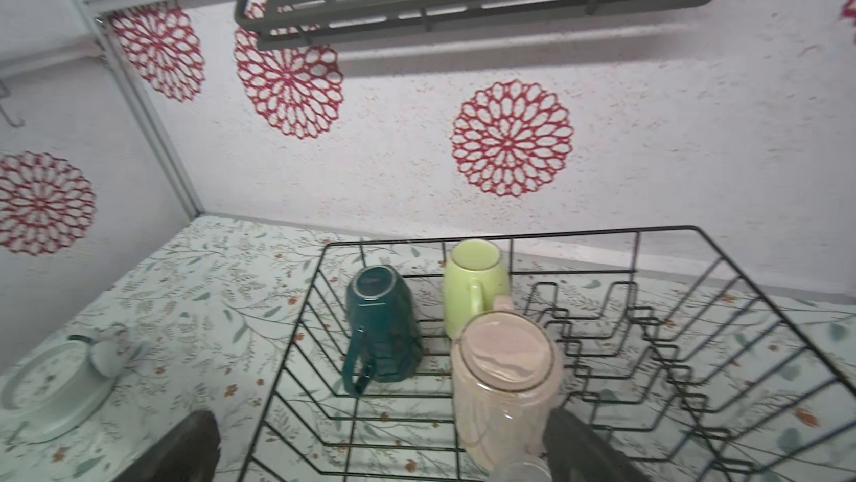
Query: How far does the yellow-green mug sit to either side of the jaws? Answer in millimeters. Digits only. Use signs: + is right.
Result: 103
Query: How far ahead of your fingertips is the yellow-green mug, counting only the way the gripper faces? Answer in millimeters. Digits only.
Result: 247
